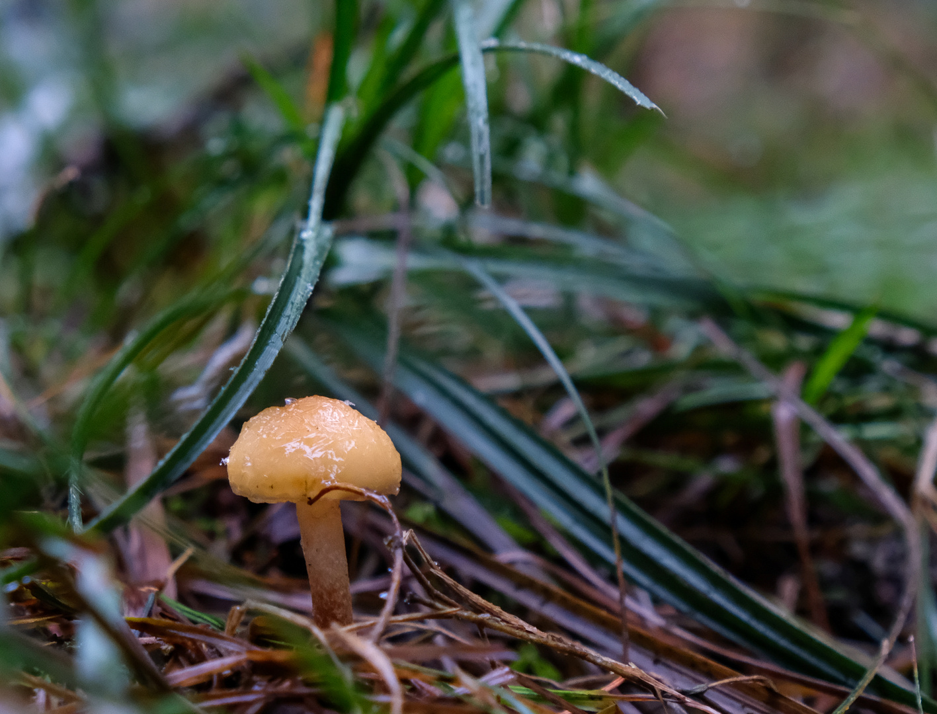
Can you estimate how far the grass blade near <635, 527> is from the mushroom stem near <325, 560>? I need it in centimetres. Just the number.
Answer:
6.4
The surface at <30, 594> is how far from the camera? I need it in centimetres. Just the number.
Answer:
12.5
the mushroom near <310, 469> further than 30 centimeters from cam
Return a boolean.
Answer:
False
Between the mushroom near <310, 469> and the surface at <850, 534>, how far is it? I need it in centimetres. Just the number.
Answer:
15.8
